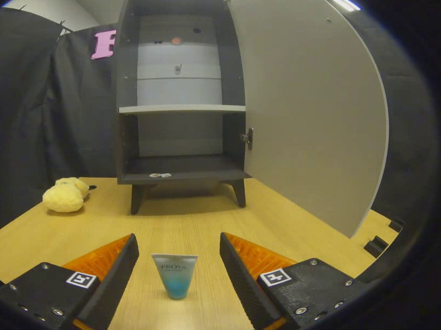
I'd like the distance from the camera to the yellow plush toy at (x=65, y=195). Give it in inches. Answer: The yellow plush toy at (x=65, y=195) sits about 13.6 inches away.
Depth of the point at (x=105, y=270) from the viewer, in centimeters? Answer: The camera is 7.5 centimeters from the point at (x=105, y=270).
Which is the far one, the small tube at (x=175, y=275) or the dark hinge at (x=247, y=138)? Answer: That's the dark hinge.
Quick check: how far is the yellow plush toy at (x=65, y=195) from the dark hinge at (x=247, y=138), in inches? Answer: My estimate is 20.7 inches.
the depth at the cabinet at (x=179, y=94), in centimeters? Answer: That's 62.1 centimeters.
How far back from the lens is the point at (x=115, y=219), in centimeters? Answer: Approximately 39.7 centimeters.
